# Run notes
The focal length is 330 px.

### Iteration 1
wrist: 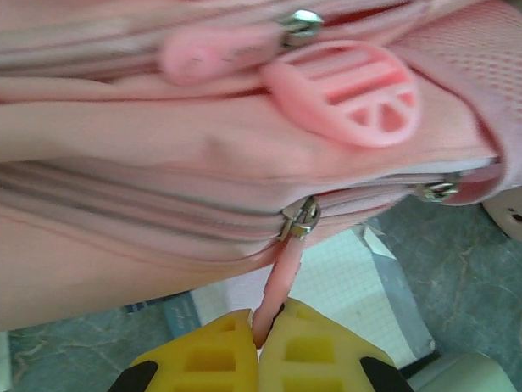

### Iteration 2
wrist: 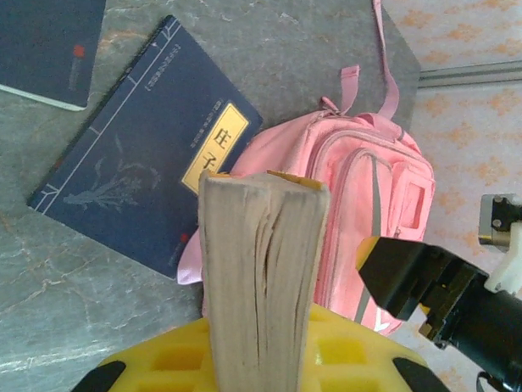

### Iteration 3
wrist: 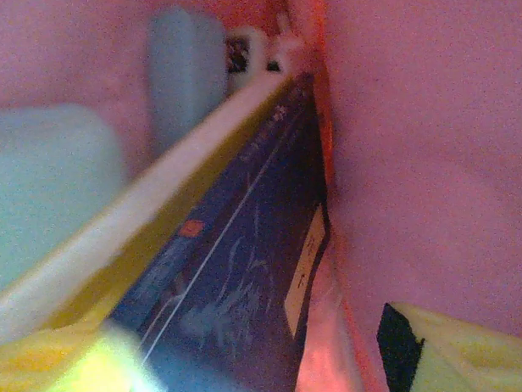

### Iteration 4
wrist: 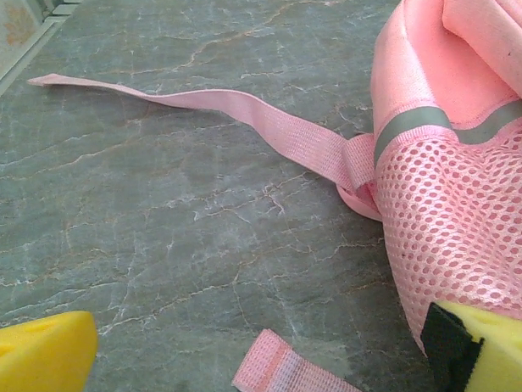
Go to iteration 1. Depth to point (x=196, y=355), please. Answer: 7.1 centimeters
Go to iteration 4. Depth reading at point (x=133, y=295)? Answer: 16.1 centimeters
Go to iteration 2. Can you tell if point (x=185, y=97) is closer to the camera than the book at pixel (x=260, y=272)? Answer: No
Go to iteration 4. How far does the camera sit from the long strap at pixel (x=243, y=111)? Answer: 22.4 centimeters
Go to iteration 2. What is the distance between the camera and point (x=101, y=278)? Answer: 26.6 centimeters
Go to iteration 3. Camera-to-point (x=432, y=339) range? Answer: 6.9 centimeters
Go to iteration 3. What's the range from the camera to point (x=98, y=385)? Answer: 7.1 centimeters
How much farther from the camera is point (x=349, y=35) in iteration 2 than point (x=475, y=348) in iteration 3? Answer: 42.4 centimeters
